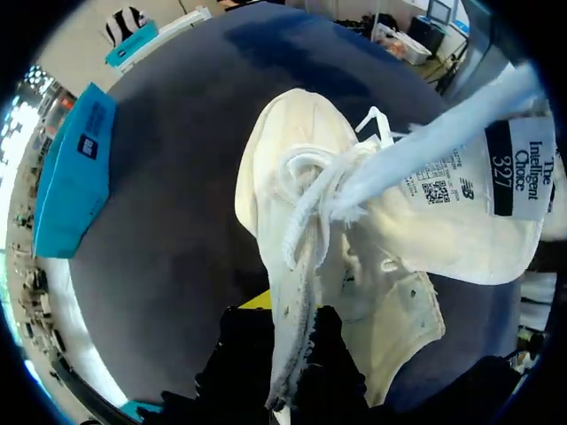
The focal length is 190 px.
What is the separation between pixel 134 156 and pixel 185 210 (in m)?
0.183

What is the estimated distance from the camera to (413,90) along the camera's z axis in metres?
0.208

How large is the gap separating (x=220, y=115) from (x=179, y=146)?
0.248ft

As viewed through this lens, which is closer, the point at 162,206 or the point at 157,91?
the point at 162,206

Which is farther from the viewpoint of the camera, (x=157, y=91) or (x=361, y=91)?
(x=157, y=91)

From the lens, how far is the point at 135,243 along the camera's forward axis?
8.48 inches

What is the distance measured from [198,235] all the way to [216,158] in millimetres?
100

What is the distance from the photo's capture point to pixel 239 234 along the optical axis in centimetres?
19.8

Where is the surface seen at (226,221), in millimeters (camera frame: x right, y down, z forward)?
(-62, 5, 202)

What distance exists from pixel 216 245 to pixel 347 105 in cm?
24.6

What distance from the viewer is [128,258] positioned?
21.3 centimetres

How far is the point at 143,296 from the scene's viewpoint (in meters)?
0.200

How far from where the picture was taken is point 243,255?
7.63 inches

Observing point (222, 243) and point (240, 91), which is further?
point (240, 91)

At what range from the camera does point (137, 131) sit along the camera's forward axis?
0.262 meters

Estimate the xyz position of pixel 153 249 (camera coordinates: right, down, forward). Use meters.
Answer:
(-0.174, 0.044, 0.209)

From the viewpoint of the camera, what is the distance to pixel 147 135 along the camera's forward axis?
0.252 m
